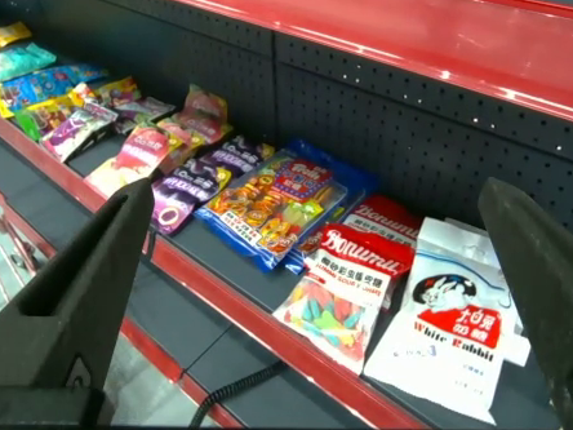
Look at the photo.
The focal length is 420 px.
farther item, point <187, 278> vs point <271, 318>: point <187, 278>
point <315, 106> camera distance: 27.7 in
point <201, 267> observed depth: 23.8 in
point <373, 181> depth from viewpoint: 27.7 in
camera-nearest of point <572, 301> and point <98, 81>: point <572, 301>
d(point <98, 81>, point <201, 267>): 26.5 in
